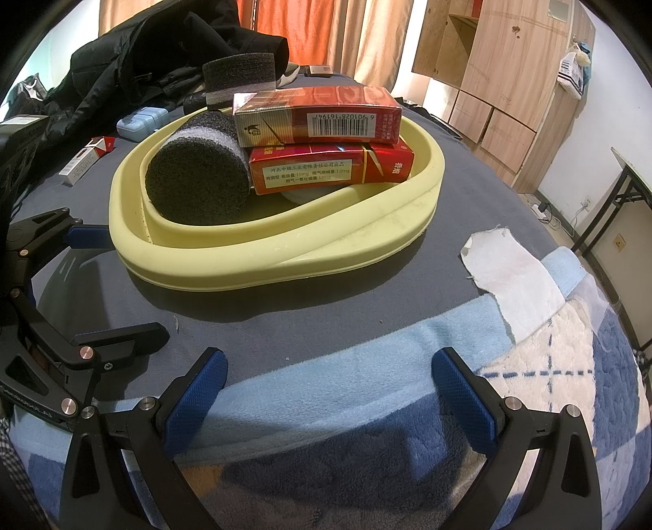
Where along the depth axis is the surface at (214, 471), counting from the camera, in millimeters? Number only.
82
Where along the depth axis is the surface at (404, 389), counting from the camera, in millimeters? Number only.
113
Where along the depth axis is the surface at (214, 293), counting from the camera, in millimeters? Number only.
145
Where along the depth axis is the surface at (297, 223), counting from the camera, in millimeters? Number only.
143
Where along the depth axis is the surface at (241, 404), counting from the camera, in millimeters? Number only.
104
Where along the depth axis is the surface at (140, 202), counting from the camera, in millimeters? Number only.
158
